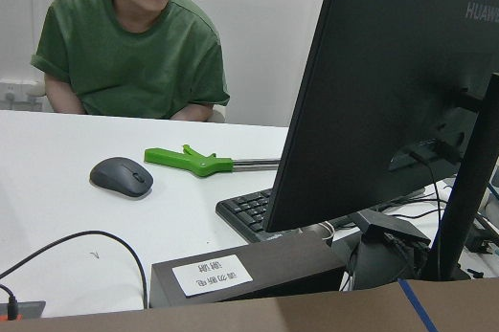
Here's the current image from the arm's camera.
Query: With x increasing rightward, is the step dx from the image centre to the monitor positive?
Result: yes
Query: Between the monitor and the image centre, which has the smaller pixel x-coordinate, the object or the centre?
Result: the centre
